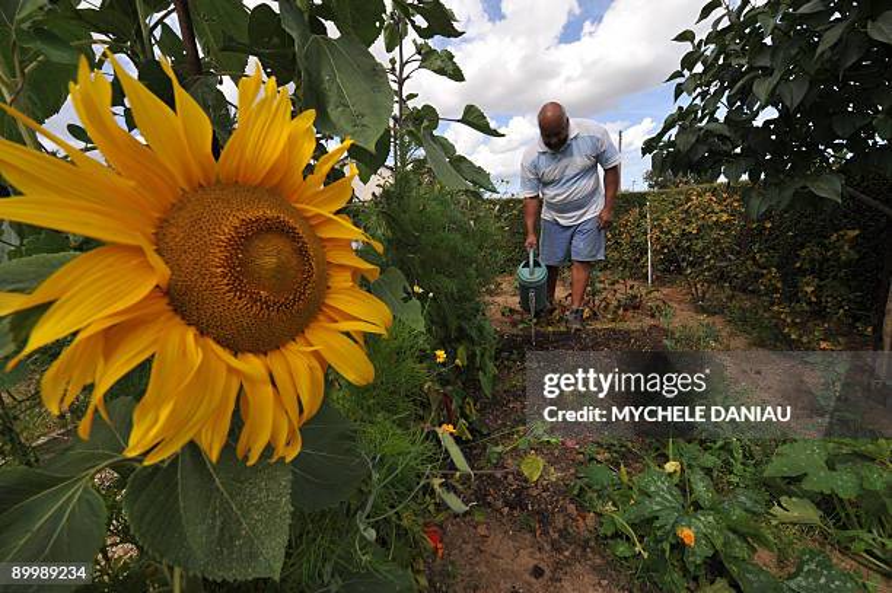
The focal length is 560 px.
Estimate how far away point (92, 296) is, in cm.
91.4
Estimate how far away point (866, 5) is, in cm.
207.0
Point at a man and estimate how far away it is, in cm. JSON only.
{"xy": [570, 198], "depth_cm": 415.7}
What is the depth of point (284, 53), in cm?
106.4
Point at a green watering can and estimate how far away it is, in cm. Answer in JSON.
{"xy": [532, 284], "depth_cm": 398.7}
